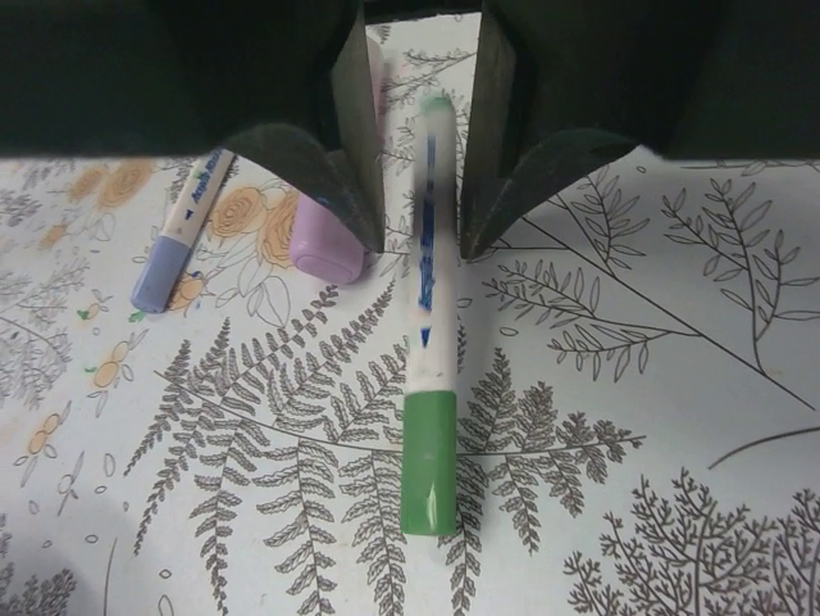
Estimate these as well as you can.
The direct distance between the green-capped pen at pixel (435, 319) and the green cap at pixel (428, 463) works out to 3 cm.
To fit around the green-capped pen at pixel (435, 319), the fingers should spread 1 cm.
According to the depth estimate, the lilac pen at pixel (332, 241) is 15 cm from the camera.
